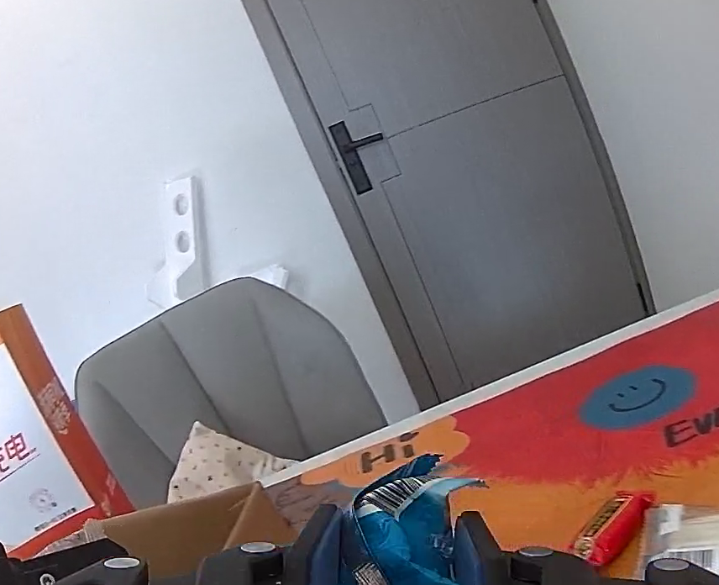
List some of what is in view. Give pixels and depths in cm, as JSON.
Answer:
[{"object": "red bar", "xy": [611, 528], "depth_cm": 29.0}, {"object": "crumpled blue snack packet", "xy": [392, 566], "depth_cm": 12.1}]

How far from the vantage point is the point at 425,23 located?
5.983ft

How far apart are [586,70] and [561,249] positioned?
0.58m

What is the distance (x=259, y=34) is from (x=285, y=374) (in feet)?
4.12

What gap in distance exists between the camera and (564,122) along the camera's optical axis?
73.64 inches

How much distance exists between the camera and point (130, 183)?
1925 mm

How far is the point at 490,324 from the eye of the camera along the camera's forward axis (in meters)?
2.00

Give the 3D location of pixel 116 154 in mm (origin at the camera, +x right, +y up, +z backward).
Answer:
(-788, 463, -1908)

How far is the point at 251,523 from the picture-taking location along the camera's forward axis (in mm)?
299

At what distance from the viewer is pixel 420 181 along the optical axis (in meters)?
1.92

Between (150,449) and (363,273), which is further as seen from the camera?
(363,273)

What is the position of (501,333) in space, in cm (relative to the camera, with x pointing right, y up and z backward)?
(46.1, -12.8, -200.3)

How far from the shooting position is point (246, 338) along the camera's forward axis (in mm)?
1035

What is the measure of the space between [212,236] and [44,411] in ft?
4.97

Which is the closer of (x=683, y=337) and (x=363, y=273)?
(x=683, y=337)

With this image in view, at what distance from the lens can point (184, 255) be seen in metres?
1.89

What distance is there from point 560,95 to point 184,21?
47.61 inches

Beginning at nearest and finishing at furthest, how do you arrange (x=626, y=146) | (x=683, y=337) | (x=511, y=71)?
1. (x=683, y=337)
2. (x=626, y=146)
3. (x=511, y=71)
